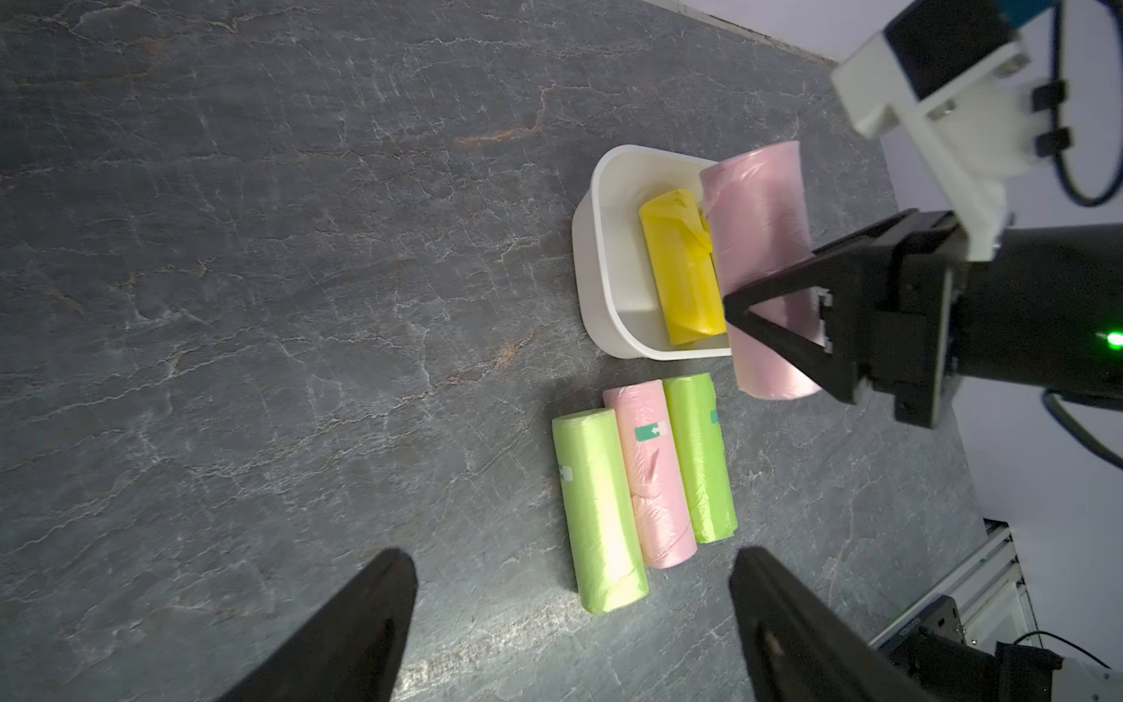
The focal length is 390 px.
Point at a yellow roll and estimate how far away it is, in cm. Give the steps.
Pixel: (676, 232)
Opposite edges: (666, 193), (702, 338)
Apparent span = √((702 − 666)² + (338 − 193)²) = 149 px
Actual span ≈ 12.6 cm
Depth = focal length × actual span / apparent span = 390 × 12.6 / 149 = 33.0 cm
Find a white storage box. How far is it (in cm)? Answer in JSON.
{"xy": [637, 174], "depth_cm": 34.5}
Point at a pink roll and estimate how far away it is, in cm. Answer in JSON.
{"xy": [668, 544], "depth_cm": 29.3}
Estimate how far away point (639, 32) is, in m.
0.439
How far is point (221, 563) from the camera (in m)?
0.219
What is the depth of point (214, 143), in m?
0.251
